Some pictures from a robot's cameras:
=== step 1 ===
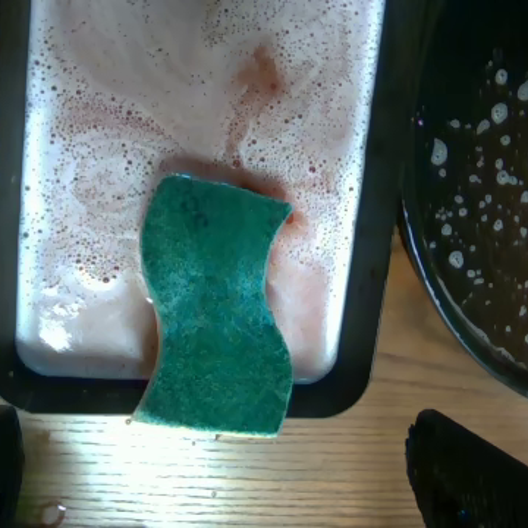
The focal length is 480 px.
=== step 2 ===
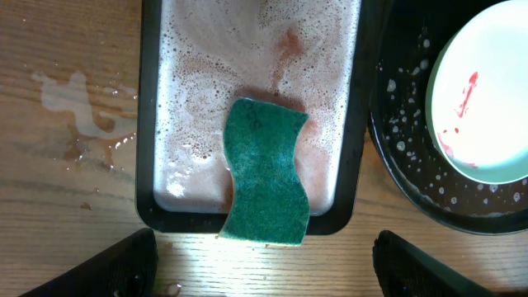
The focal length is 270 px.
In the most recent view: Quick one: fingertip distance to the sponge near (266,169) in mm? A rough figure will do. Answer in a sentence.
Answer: The gap from the gripper tips to the sponge near (266,169) is around 135mm.
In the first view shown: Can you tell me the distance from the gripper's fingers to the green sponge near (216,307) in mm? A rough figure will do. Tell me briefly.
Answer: Distance from the fingertips to the green sponge near (216,307): 132mm.
